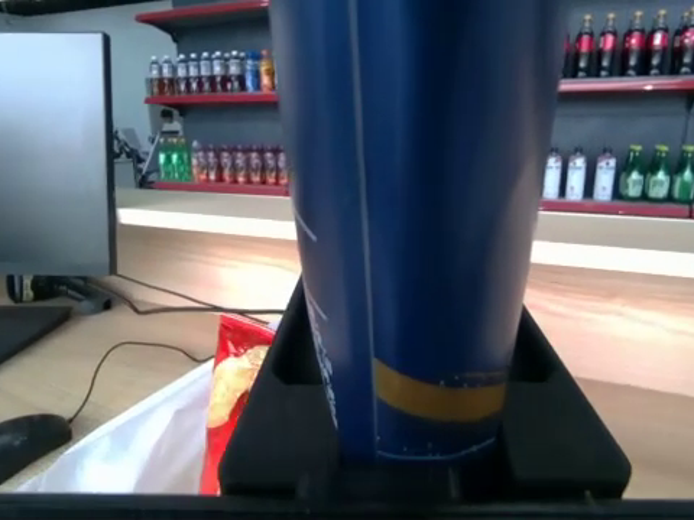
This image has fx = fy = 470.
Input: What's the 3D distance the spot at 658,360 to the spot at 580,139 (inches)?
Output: 58 in
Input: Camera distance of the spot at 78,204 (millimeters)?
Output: 511 mm
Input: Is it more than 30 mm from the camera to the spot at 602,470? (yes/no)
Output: yes
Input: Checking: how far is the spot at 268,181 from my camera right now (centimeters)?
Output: 194 cm
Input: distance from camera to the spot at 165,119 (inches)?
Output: 84 in
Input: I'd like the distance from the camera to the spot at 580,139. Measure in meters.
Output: 1.70 m
